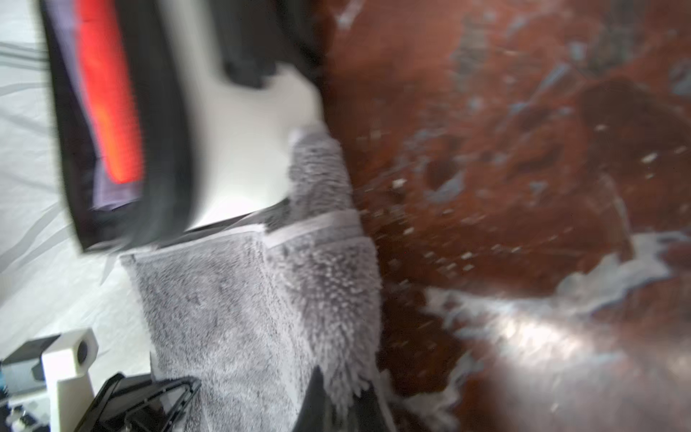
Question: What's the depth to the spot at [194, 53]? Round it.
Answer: 8 cm.

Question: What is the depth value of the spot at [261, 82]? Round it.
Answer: 10 cm.

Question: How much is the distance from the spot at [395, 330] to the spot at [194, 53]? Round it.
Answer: 16 cm.

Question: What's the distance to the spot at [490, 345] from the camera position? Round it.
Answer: 12 cm.

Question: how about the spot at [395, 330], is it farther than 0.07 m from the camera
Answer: Yes.

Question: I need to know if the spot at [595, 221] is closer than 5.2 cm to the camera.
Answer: No.

